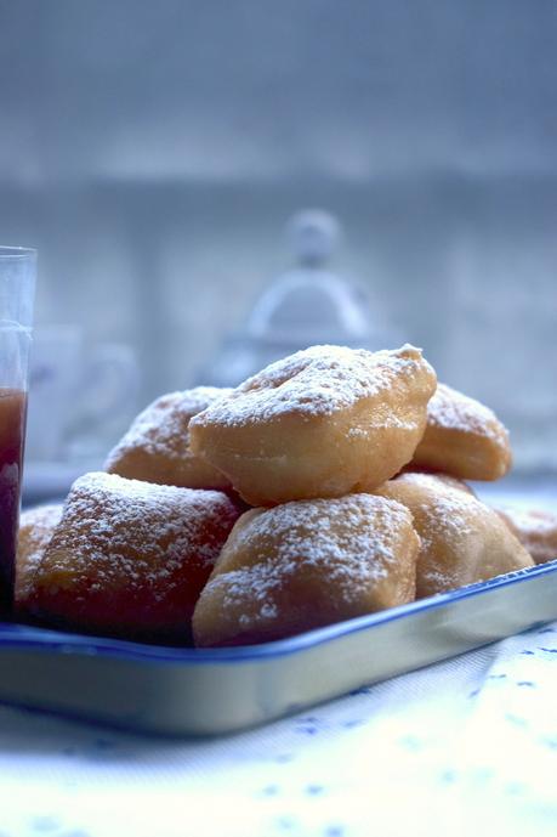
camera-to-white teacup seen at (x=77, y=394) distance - 102.5cm
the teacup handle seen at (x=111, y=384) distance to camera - 104.3cm
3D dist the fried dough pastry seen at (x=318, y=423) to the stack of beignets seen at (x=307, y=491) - 2.3cm
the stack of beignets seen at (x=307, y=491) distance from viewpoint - 61.7cm
